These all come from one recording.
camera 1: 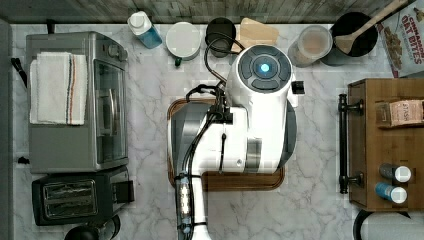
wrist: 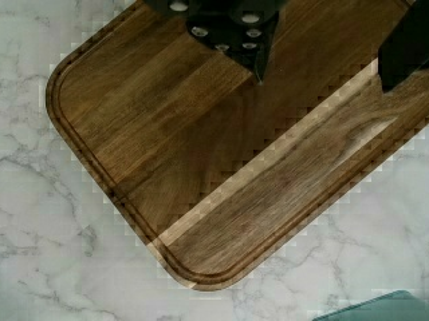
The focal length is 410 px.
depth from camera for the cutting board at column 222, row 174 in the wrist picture 44.1 centimeters
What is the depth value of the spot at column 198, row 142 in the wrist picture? 44.9 centimeters
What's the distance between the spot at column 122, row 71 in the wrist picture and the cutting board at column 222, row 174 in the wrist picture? 16.3 centimeters
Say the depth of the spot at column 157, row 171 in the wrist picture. 45.0 centimeters
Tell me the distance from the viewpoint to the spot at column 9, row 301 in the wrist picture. 46.3 centimeters
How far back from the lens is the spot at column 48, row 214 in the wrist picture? 47.1 centimeters
